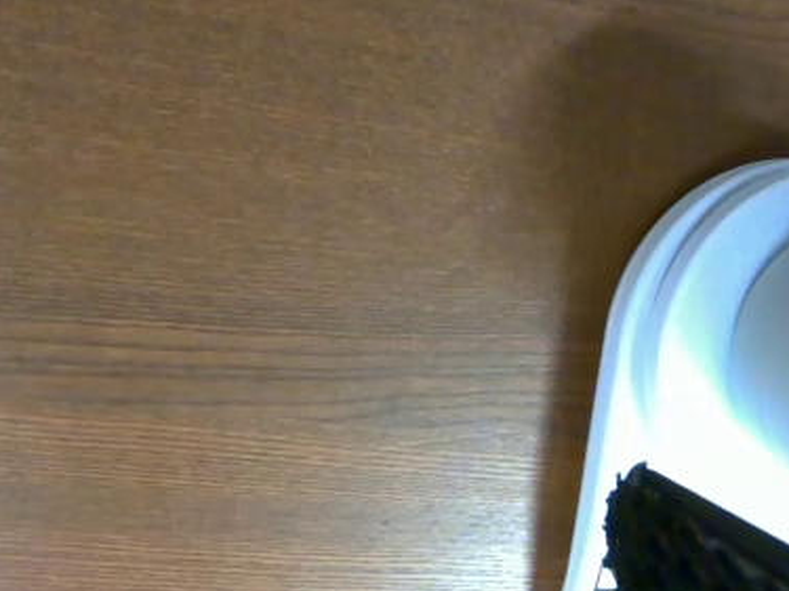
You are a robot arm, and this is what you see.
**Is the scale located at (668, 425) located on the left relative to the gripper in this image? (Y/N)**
N.

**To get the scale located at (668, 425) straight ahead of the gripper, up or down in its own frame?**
Down.

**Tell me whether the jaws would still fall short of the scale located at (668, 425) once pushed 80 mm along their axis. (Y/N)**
Y.

